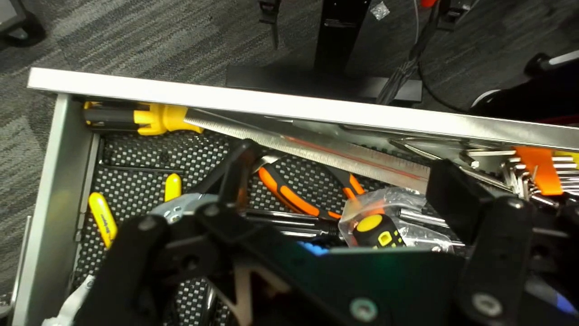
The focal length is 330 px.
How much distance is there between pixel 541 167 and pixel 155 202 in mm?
379

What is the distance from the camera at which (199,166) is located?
0.347 metres

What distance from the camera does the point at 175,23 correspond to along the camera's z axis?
115.6 centimetres

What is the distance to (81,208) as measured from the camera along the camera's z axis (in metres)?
0.336

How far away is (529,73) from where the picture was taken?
1052 millimetres

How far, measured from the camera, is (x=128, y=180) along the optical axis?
0.346 meters

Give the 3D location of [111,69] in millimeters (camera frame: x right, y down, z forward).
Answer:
(-625, -331, 1157)

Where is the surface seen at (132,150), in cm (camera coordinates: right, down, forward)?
(-16.9, -1.5, 35.2)

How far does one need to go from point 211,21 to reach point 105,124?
0.932 meters

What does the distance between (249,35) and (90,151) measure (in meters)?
0.895

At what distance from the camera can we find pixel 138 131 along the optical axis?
34.5 cm

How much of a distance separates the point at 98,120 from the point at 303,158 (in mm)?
210

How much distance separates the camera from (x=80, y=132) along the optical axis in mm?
328

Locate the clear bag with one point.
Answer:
(407, 201)

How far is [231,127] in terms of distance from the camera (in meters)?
0.341

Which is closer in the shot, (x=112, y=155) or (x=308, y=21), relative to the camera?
(x=112, y=155)

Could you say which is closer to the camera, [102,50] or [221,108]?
[221,108]
